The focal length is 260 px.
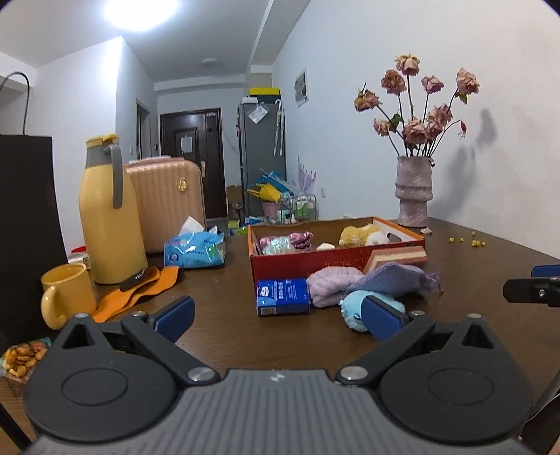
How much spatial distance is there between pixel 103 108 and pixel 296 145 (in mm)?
2216

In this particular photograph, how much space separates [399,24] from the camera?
83.8 cm

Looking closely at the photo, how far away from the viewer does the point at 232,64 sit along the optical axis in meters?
3.55

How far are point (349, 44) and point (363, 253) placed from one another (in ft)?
5.14

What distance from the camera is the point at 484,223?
0.69 metres

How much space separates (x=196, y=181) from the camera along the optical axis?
628 mm

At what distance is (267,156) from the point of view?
317.7 cm

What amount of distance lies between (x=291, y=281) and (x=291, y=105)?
9.171ft

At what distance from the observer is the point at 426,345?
0.08m

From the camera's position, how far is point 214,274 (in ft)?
1.71

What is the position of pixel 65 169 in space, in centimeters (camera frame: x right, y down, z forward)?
(-239.6, -71.5, 214.0)

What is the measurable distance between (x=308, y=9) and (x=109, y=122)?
7.595 feet

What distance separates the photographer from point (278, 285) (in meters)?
0.39

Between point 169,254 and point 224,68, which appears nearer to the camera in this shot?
point 169,254

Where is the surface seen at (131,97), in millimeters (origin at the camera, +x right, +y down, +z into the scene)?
(-1928, -1775, 2686)

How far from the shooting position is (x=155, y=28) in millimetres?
2040

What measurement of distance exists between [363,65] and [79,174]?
287.5 cm

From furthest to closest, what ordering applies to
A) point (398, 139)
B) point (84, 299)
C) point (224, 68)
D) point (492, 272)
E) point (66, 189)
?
1. point (224, 68)
2. point (66, 189)
3. point (398, 139)
4. point (492, 272)
5. point (84, 299)

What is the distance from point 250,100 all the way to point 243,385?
339.0 centimetres

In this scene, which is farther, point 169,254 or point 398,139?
point 398,139

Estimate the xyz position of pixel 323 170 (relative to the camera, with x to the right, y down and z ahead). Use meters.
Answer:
(0.367, -0.513, 2.098)

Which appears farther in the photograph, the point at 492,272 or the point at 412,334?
the point at 492,272

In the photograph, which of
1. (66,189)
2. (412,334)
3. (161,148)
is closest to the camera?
(412,334)
